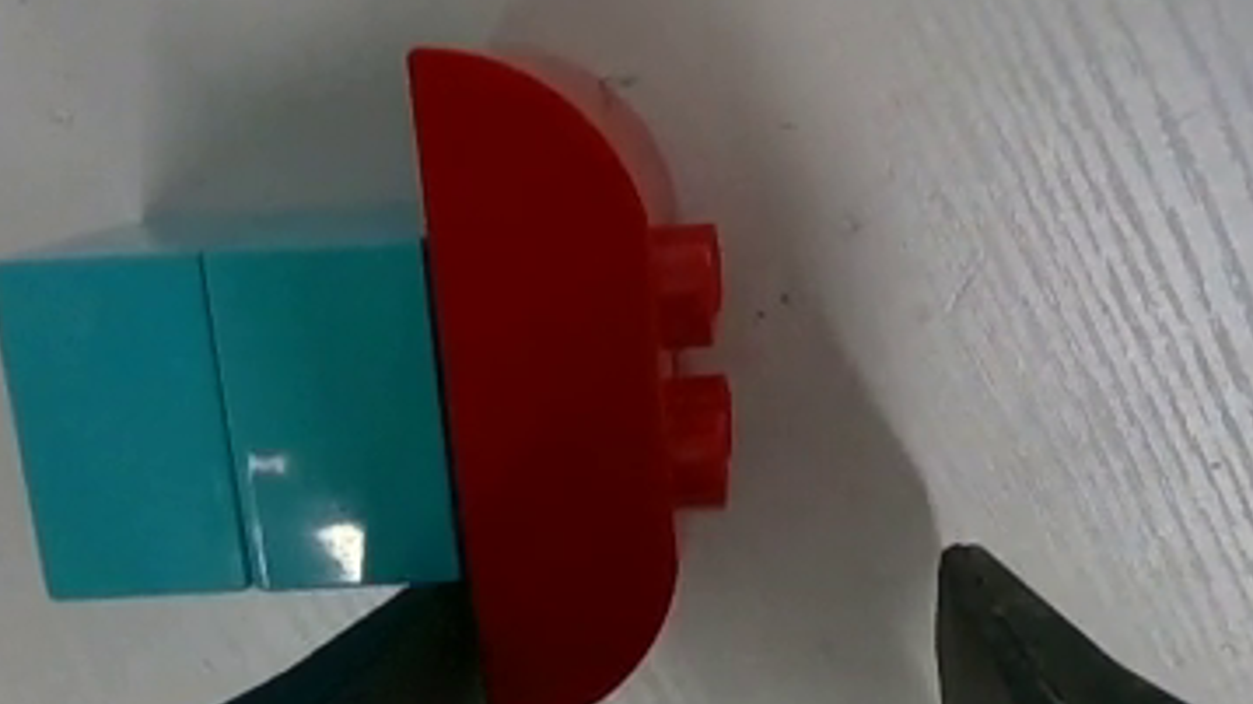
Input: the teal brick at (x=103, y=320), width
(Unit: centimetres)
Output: 1.9 cm.
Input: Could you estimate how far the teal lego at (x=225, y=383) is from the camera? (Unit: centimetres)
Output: 12.1 cm.
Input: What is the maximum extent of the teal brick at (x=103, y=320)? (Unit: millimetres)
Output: 32 mm.
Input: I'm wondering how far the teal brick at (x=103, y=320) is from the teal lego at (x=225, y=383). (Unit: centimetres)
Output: 1.2 cm.
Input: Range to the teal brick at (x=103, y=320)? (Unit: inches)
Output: 4.7 in.
